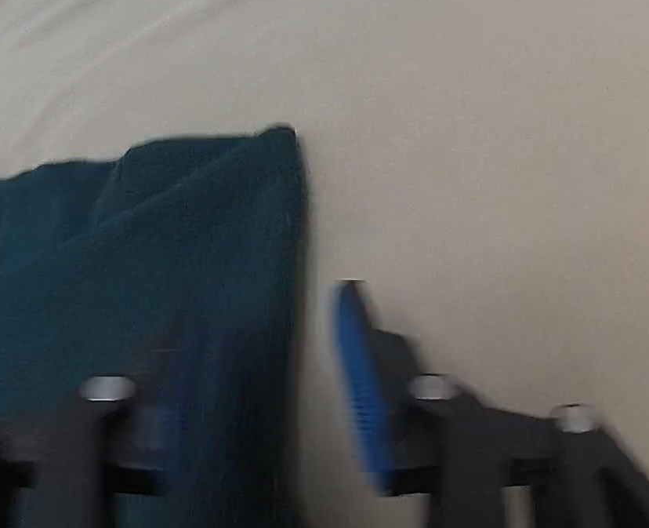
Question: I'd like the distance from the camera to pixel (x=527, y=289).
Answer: Somewhere near 0.147 m.

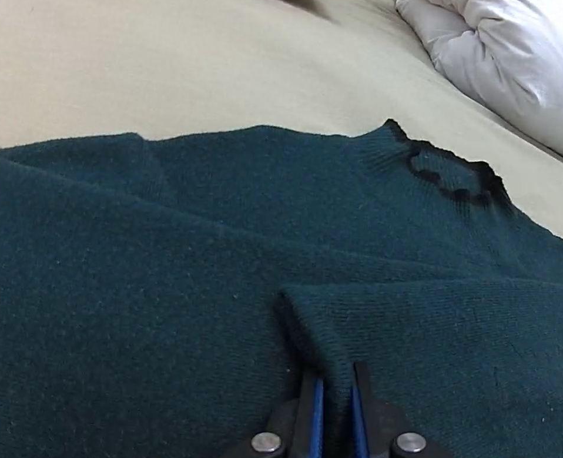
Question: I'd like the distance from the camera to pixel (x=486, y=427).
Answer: Somewhere near 0.109 m.

